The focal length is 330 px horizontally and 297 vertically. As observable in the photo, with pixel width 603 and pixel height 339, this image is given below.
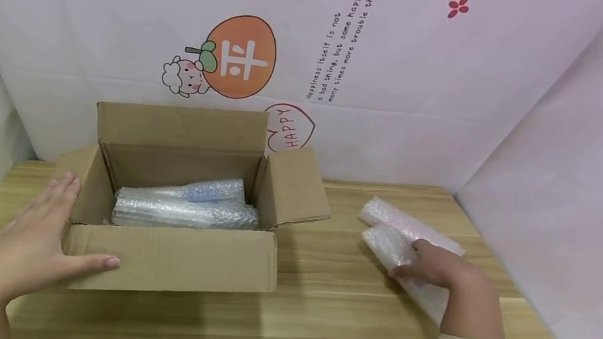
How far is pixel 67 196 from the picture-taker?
0.366 metres

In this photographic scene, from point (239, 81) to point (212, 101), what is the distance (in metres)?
0.066

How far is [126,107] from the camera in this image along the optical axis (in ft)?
1.474

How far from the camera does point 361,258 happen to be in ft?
2.156

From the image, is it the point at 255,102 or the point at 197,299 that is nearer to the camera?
the point at 197,299

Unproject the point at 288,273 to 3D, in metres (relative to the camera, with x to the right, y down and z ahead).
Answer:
(-0.024, 0.203, 0.593)

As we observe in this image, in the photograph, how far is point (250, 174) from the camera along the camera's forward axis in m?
0.571

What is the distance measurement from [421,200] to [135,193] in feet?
2.265

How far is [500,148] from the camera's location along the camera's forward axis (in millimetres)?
804

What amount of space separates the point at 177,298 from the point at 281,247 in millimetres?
215

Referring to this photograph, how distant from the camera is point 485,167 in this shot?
0.824 metres

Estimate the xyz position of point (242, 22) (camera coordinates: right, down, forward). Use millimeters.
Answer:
(-92, -258, 513)

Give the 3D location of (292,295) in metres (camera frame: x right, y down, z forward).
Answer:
(-0.016, 0.232, 0.559)

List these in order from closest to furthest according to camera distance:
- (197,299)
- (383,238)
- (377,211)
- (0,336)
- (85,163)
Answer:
1. (0,336)
2. (85,163)
3. (197,299)
4. (383,238)
5. (377,211)

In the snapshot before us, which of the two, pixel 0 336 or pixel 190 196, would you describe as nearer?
pixel 0 336

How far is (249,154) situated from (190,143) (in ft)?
0.323

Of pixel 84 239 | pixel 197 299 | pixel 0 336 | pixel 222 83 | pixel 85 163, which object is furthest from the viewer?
pixel 222 83

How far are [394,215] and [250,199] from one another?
0.305 m

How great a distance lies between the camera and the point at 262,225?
0.529 m

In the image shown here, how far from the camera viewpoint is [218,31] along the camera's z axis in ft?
1.685

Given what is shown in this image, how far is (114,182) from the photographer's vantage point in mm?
524

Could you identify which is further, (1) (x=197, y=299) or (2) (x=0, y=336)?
(1) (x=197, y=299)

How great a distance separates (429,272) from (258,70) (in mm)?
443
